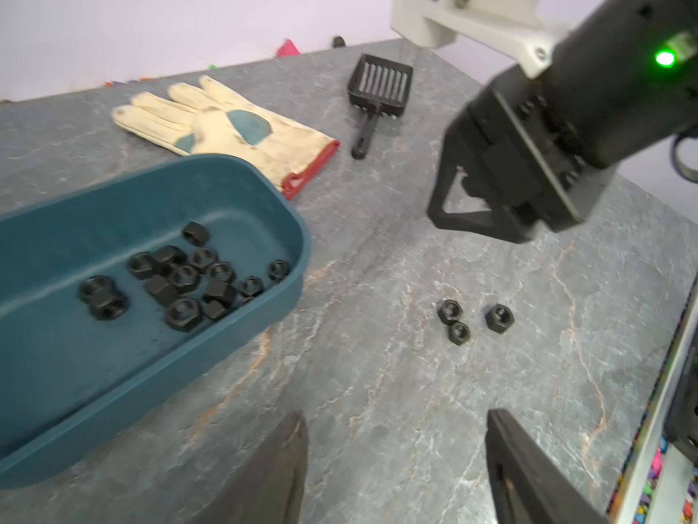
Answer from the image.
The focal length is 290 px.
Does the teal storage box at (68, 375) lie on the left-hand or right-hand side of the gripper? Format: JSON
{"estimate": "left"}

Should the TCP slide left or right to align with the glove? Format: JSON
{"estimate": "left"}

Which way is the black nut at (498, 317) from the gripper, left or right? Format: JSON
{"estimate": "right"}

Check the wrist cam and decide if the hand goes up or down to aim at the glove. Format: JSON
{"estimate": "up"}

